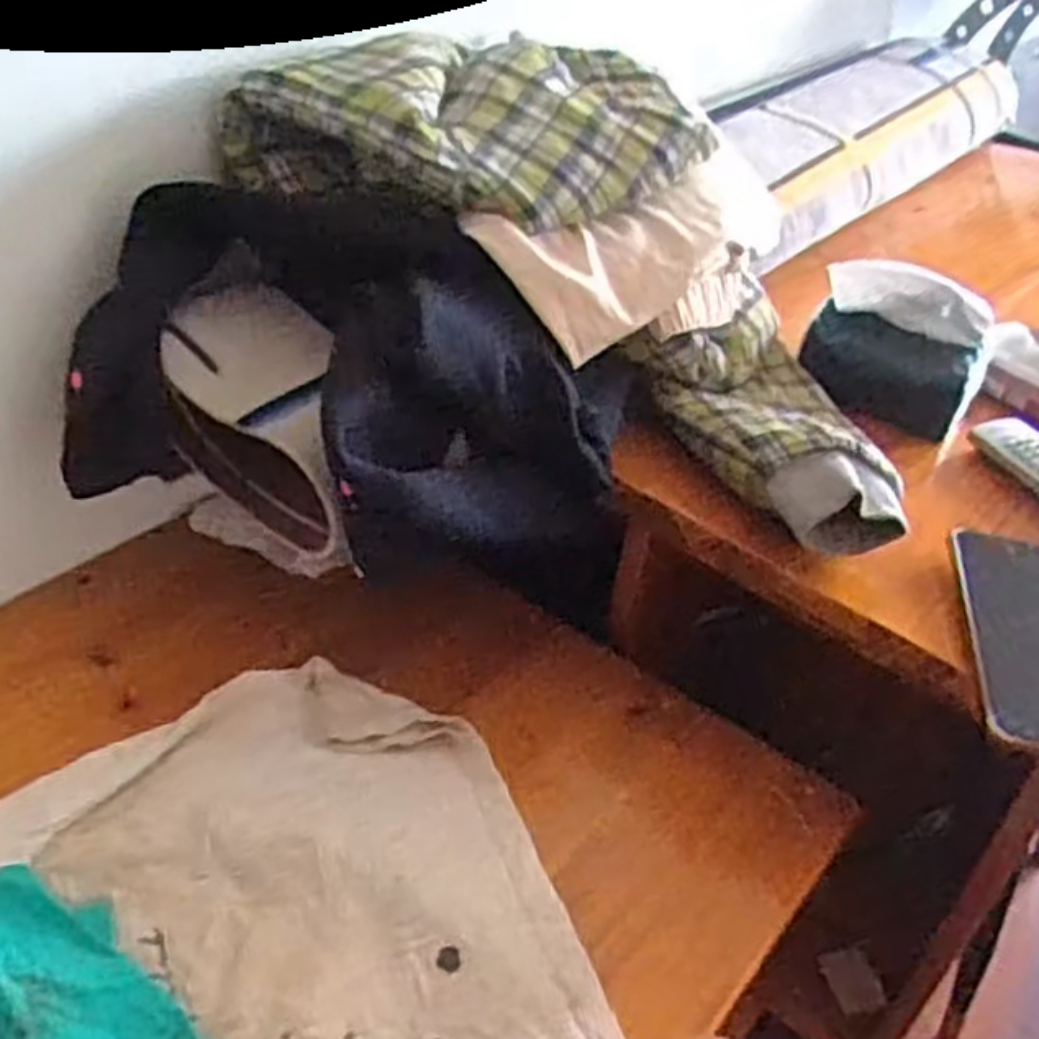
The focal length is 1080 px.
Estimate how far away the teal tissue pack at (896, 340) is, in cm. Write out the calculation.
Edge pixels: (818, 312), (985, 378)
True size ≈ 12.9 cm
Size in the image = √((985 - 818)² + (378 - 312)²) = 180 px
Distance from the camera = focal length × true size / size in the image = 1080 × 12.9 / 180 = 77.4 cm
